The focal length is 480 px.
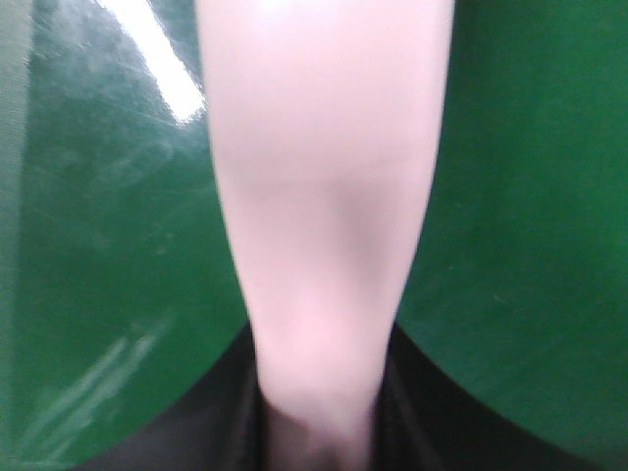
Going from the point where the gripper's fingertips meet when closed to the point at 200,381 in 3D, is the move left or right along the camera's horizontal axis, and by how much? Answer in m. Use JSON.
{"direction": "left", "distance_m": 0.020}

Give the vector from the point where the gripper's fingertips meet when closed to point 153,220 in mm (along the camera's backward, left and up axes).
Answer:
(-64, 61, 30)

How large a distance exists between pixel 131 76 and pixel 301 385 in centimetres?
13.1

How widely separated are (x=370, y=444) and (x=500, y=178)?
0.118 meters

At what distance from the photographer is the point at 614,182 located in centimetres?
18.2

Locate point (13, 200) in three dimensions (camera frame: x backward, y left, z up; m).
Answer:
(-0.182, 0.112, 0.007)

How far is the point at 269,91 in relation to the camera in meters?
0.076

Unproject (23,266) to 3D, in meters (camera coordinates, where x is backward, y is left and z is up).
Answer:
(-0.188, 0.112, -0.018)

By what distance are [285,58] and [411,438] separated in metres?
0.062

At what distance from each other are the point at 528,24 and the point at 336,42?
12.8 centimetres

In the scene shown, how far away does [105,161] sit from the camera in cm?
17.9

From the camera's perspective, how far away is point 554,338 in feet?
0.648

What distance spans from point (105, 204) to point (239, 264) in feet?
0.374

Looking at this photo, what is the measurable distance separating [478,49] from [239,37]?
0.404 ft

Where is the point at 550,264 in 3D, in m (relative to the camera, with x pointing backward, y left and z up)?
(-0.190, -0.092, -0.017)

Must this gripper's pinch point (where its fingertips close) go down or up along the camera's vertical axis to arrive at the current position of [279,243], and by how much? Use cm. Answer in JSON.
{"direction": "up", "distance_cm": 2.6}

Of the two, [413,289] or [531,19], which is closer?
[531,19]

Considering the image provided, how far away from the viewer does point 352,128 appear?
3.03 inches

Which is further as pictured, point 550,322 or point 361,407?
point 550,322

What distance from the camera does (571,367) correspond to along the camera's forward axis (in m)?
0.201

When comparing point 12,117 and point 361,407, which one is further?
point 12,117

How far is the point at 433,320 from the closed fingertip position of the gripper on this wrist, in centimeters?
8.9

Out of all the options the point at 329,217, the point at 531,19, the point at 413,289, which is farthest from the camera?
the point at 413,289

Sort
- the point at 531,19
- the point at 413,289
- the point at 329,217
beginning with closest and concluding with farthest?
the point at 329,217 → the point at 531,19 → the point at 413,289

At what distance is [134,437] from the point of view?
0.066m

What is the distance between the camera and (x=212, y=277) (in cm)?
19.0

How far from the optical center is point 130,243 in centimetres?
18.6
